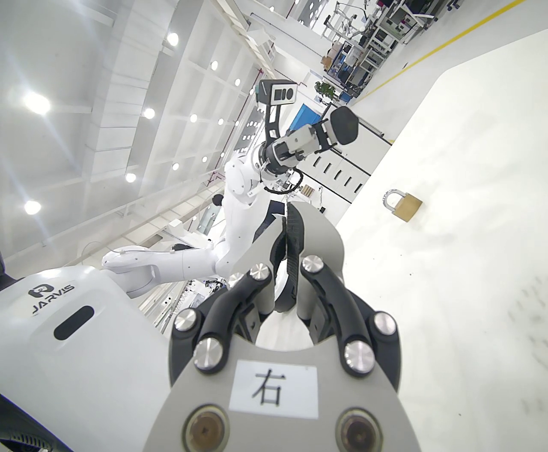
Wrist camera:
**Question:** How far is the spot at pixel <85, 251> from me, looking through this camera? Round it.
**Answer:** The depth is 151 in.

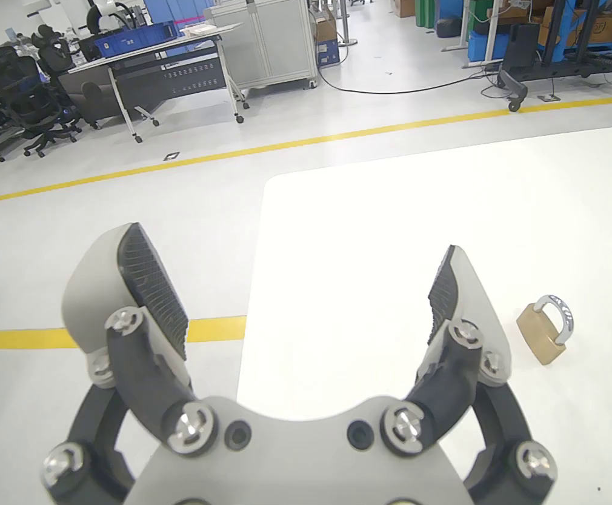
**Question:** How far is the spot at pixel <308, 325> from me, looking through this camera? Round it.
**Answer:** The depth is 12 in.

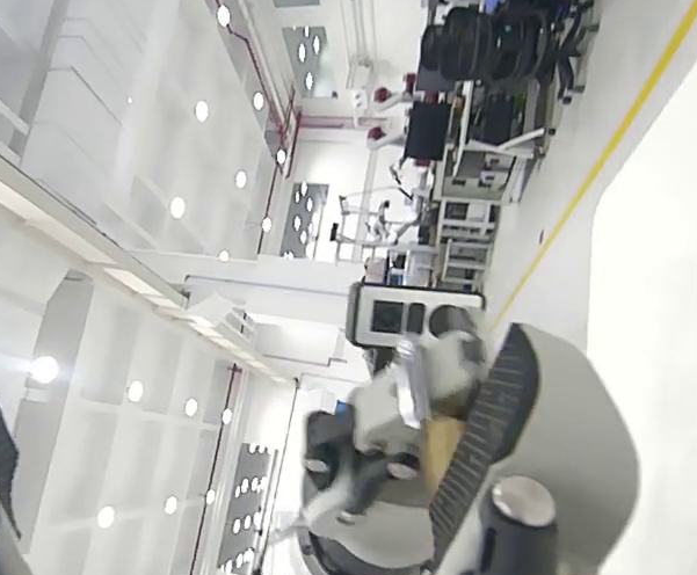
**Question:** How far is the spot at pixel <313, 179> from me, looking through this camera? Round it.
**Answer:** The depth is 270 in.

